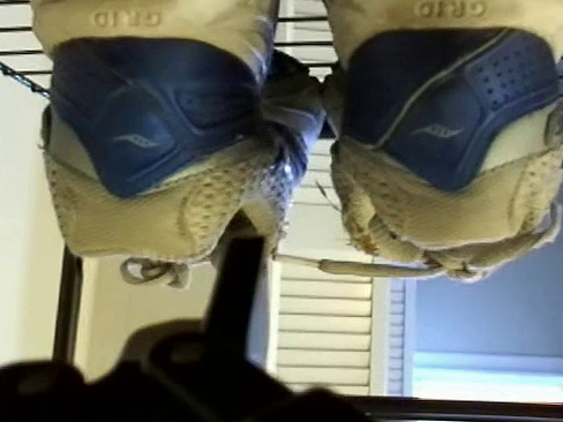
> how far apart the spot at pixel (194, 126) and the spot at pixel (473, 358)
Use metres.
2.559
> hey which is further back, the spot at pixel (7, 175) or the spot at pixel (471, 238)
spot at pixel (7, 175)
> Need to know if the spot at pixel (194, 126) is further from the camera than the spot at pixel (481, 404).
nope
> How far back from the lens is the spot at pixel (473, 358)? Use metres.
2.691
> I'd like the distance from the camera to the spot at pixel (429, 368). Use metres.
2.713
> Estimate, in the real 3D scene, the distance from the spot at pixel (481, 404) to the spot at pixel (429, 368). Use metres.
2.291
